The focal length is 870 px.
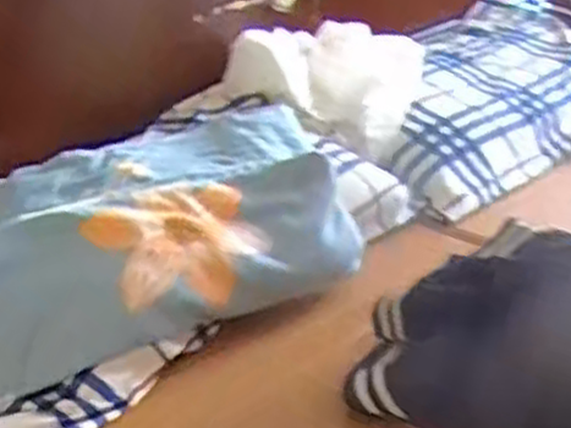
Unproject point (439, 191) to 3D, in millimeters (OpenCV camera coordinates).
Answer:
(199, -29, 1147)

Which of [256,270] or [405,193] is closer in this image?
[256,270]

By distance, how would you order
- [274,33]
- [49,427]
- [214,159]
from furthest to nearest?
1. [274,33]
2. [214,159]
3. [49,427]

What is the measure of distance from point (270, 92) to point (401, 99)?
18.4cm

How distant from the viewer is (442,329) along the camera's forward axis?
2.631 feet

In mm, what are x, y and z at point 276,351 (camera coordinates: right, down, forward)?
(-9, 140, 892)

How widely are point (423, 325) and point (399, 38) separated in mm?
635

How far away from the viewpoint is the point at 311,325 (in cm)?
93.7

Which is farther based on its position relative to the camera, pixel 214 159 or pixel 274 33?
pixel 274 33

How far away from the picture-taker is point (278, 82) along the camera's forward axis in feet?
3.886

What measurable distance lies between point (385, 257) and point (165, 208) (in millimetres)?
295

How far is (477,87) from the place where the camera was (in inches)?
52.91

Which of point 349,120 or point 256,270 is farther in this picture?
point 349,120

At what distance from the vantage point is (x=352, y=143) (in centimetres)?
118.9

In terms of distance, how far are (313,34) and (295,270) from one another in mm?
493

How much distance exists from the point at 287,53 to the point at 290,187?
339 millimetres

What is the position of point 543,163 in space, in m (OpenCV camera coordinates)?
(0.363, -0.072, 1.260)

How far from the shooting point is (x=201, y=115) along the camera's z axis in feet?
3.825

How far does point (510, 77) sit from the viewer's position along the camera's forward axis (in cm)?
138.5

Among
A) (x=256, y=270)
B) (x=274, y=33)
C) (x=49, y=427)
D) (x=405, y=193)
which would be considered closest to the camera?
(x=49, y=427)

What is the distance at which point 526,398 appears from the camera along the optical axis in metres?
0.766

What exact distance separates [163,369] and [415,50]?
2.184 ft

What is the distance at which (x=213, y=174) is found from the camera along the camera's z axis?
0.975m
